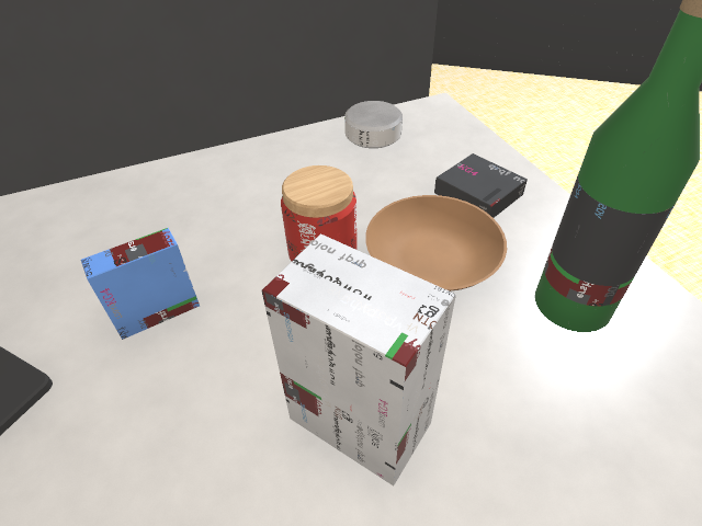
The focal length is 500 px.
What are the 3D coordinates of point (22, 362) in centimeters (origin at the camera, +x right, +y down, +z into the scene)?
(-30.5, 9.2, 46.4)

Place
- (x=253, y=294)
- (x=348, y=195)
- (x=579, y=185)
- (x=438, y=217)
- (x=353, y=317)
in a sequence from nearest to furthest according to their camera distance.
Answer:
(x=353, y=317), (x=579, y=185), (x=348, y=195), (x=253, y=294), (x=438, y=217)

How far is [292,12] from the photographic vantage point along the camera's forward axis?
0.729 meters

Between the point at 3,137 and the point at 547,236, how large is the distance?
0.728 meters

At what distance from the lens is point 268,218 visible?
621mm

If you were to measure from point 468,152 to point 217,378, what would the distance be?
468mm

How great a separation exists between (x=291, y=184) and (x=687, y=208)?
1773 millimetres

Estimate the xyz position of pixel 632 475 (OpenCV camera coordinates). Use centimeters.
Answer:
(22.1, 16.6, 39.2)

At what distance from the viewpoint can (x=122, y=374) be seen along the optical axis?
0.466 meters

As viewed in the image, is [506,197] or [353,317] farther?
[506,197]

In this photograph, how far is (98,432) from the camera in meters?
0.426

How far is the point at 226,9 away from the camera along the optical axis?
2.267 feet

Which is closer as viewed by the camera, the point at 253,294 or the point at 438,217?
the point at 253,294

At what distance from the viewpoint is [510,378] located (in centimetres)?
45.5

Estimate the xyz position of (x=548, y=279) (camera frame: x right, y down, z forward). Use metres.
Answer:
(0.191, 0.016, 0.482)

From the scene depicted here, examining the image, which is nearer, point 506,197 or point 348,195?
point 348,195

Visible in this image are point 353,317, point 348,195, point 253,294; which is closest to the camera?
point 353,317

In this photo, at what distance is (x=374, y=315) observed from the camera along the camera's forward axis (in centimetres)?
29.5

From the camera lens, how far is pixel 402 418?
1.030 ft

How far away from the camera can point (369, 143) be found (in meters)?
0.717

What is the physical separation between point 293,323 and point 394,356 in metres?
0.074

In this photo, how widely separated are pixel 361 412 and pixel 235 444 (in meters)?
0.138

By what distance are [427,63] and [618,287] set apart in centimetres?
58.0
